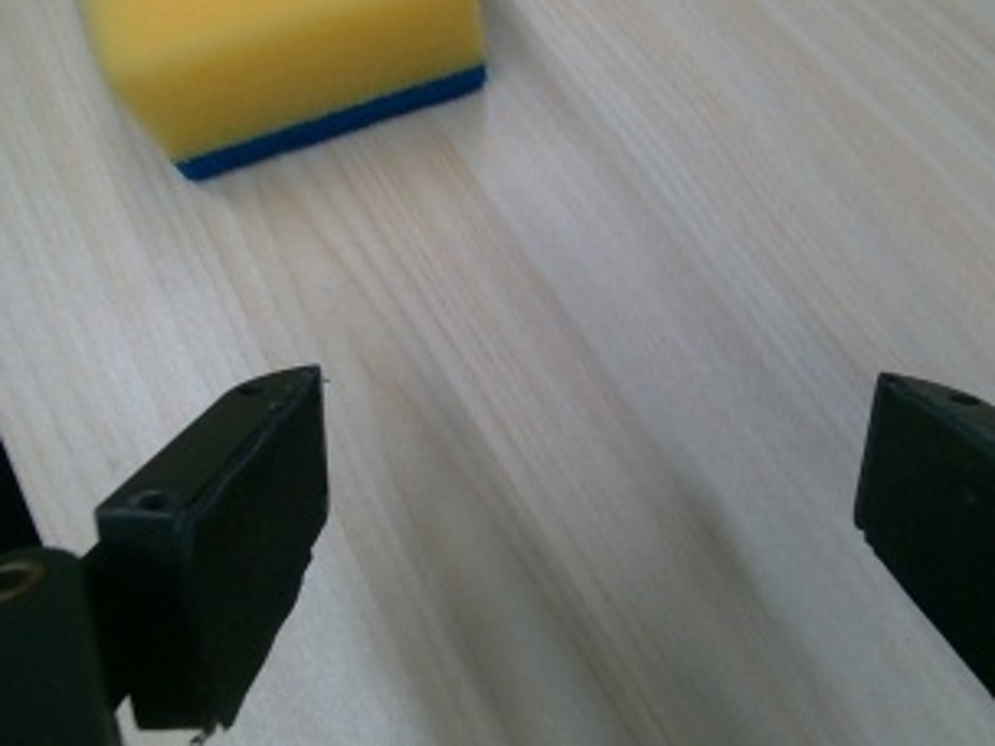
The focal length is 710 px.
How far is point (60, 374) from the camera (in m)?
0.141
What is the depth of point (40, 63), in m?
0.164
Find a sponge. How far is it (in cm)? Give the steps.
Position in the image: (279, 37)
Edges: (103, 70), (482, 70)
Size in pixels = 482 - 103 = 379 px
Actual size ~ 7.1 cm
Depth = focal length * actual size / size in pixels = 710 * 7.1 / 379 = 13.3 cm
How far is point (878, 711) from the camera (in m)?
0.121
